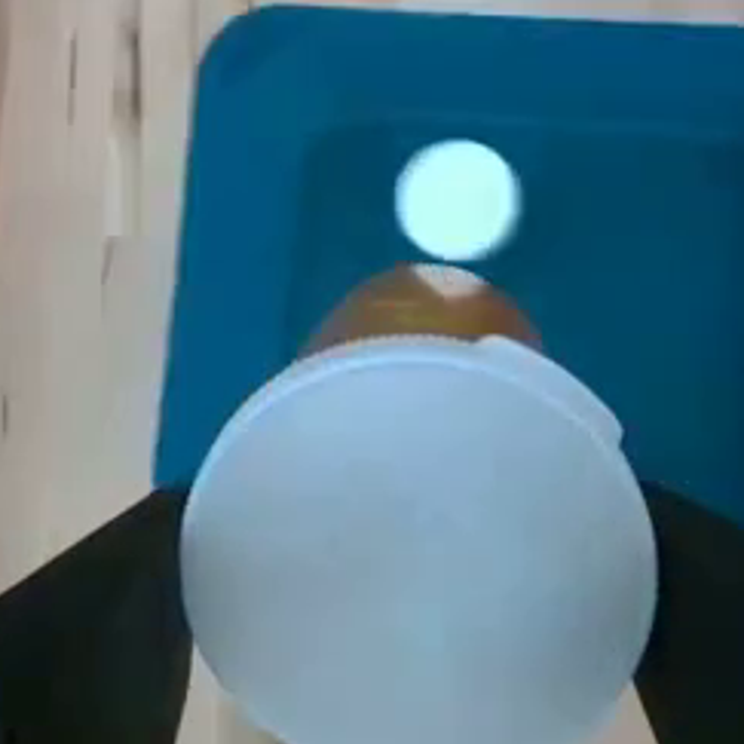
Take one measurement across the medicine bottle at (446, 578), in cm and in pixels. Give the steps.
True size ~ 4.5 cm
Endpoints: (257, 389), (599, 731)
Size in the image = sqrt((599 - 257)**2 + (731 - 389)**2) = 484 px
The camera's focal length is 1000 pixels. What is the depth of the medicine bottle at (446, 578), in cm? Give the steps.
Distance = focal length * true size / size in the image = 1000 * 4.5 / 484 = 9.3 cm
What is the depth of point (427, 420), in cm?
8.9
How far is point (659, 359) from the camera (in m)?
0.270
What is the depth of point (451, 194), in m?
0.219
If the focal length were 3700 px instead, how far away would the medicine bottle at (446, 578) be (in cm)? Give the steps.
Distance = focal length * true size / size in the image = 3700 * 4.5 / 484 = 34.4 cm
